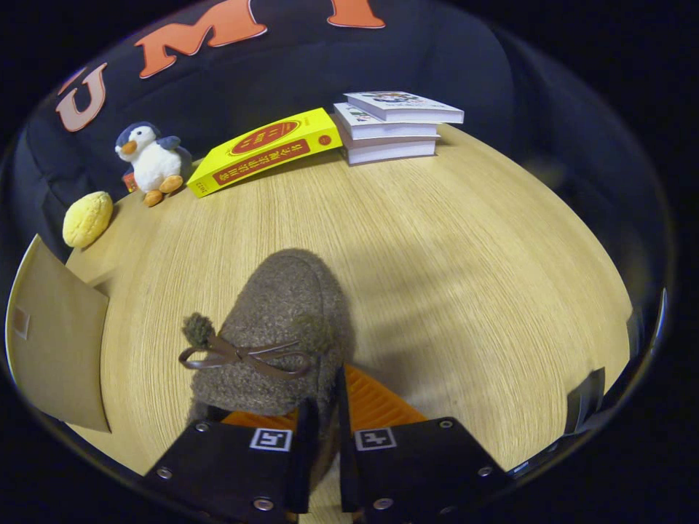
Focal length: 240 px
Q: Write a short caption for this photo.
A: Gripper at a fuzzy shoe on a wooden table
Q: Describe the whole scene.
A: A two-fingered gripper is at a fuzzy grey-brown shoe with a bow on a light wooden table. Behind it are a yellow oval plush-like object, a toy penguin, a thick yellow book and a stack of white books. A dark cloth with orange and white letters hangs at the back.
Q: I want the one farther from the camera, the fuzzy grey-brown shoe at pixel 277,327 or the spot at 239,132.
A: the spot at 239,132
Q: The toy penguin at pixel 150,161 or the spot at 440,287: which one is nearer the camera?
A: the spot at 440,287
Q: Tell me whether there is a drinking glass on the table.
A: No, there is no drinking glass on the table.
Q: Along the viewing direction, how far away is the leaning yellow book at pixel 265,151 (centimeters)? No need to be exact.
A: roughly 31 cm
